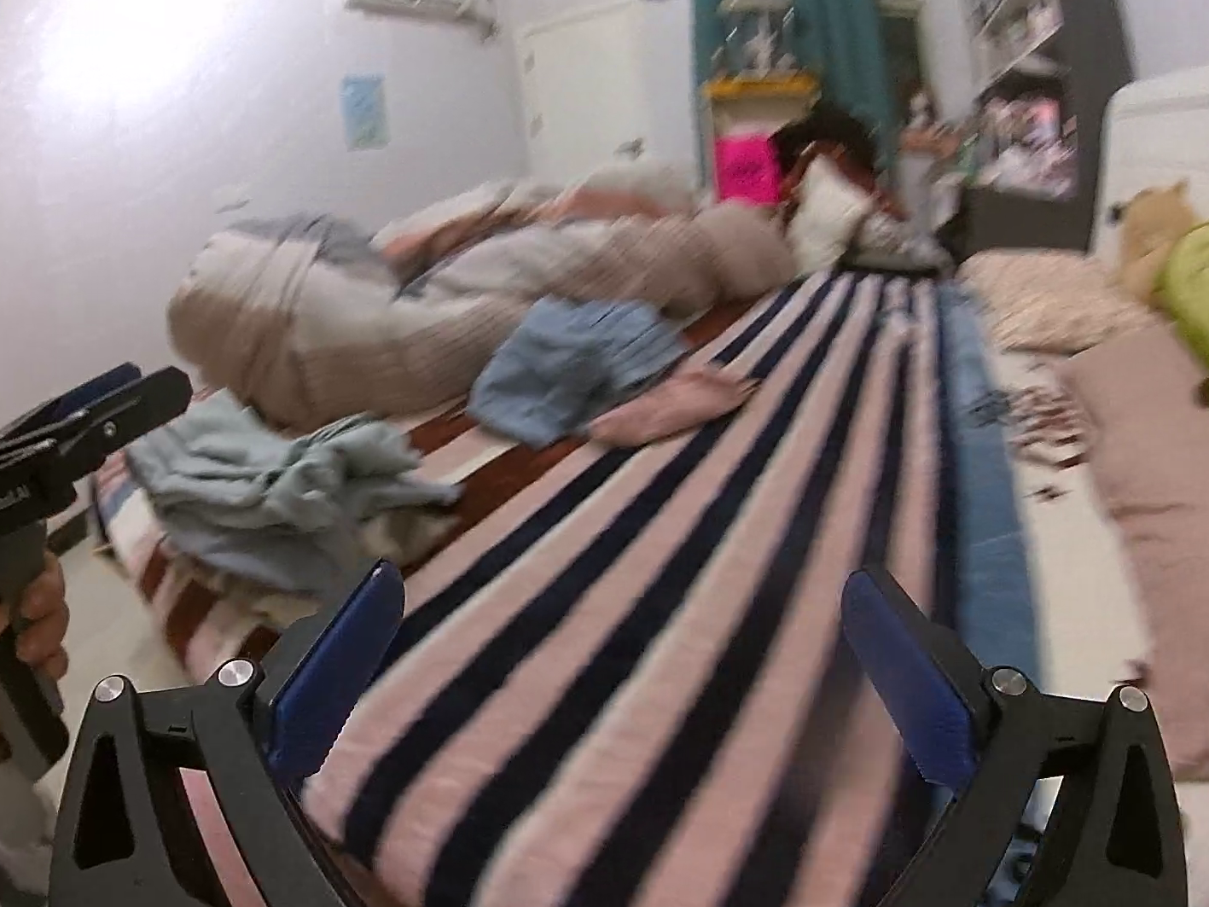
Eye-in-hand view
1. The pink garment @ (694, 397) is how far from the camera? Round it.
Around 61 cm.
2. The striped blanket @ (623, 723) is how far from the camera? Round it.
Around 26 cm.
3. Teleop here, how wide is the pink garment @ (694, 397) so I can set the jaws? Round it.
roughly 6 cm
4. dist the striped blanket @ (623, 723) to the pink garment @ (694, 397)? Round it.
The distance is about 40 cm.
